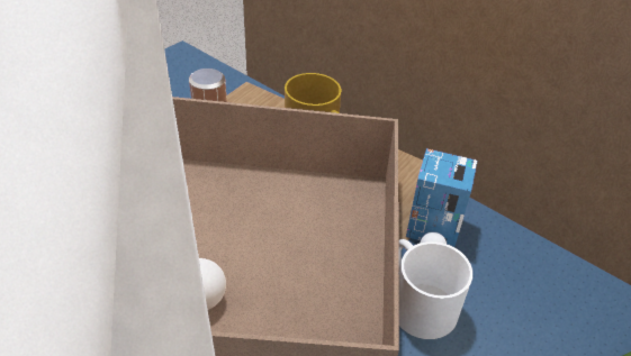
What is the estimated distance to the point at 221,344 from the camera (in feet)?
2.11

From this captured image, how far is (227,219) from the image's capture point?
91.6 centimetres

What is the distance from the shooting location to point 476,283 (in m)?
0.84

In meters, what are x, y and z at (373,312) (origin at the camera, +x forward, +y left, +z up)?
(0.799, -0.077, -0.178)

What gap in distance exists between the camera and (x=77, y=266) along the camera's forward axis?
0.19 meters

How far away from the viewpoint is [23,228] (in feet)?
0.62

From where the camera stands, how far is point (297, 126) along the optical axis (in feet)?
3.09

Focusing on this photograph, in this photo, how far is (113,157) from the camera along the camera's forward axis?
0.720 ft

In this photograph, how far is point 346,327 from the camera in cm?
78.1

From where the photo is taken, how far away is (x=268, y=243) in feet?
2.90
